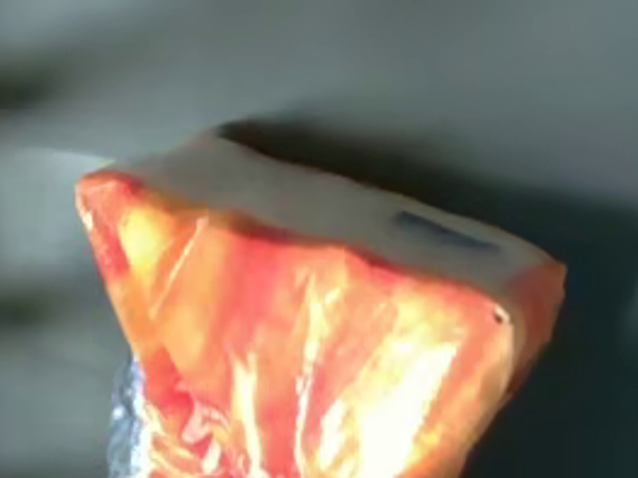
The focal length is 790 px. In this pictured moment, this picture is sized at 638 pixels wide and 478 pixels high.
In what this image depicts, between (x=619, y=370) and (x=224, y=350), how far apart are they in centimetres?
5.3

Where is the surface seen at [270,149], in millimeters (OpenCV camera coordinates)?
(-6, -12, 105)

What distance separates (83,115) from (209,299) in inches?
1.82

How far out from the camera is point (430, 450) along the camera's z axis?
0.070 meters

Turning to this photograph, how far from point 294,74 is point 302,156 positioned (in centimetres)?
1.1

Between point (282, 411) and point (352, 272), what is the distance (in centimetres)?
1.5

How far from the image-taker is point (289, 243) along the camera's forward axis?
0.076 meters

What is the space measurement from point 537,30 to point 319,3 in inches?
1.05

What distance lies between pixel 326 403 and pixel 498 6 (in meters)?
0.051

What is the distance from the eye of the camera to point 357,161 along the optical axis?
0.101m

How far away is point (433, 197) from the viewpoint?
10.0cm

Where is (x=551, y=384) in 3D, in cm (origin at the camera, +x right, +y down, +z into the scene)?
(3.1, 1.9, 10.3)

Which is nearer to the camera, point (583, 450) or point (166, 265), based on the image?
point (166, 265)

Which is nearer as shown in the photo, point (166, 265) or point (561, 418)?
point (166, 265)

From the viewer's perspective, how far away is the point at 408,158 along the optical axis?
0.099 meters

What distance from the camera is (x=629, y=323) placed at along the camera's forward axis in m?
0.098

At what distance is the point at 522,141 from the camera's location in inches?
3.72

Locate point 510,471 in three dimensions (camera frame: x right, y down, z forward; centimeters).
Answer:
(2.6, 3.2, 10.8)

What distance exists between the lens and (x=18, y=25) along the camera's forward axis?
11.0 cm

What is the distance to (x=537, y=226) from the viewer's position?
97 millimetres
